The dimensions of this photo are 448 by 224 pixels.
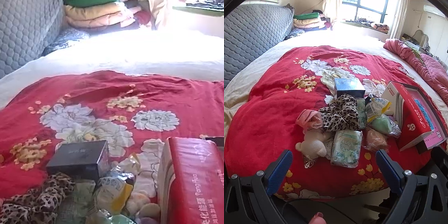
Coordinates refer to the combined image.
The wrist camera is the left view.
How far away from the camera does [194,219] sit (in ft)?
0.615

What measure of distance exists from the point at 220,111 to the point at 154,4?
2302 millimetres

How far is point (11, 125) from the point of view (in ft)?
1.877

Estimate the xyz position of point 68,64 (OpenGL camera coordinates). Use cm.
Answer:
(-19.3, 21.7, -108.0)

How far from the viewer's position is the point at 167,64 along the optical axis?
38.56 inches

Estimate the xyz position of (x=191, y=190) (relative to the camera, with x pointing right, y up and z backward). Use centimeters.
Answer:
(7.6, -7.3, -22.0)

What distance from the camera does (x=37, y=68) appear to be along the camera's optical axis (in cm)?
106.0

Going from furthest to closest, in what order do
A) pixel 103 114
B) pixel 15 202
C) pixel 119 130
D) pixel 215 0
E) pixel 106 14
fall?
pixel 215 0 → pixel 106 14 → pixel 103 114 → pixel 119 130 → pixel 15 202

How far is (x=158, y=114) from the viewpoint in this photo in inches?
22.47

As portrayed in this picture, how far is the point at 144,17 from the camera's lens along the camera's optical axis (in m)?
2.412

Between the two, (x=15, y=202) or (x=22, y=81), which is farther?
(x=22, y=81)

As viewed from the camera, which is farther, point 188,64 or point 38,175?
point 188,64

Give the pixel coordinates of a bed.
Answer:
(179, 53)

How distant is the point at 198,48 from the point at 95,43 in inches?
23.94

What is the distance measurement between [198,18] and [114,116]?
2.641m

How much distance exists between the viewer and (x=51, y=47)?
1.504 meters

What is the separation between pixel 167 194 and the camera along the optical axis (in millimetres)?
237

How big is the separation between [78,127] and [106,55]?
2.344ft
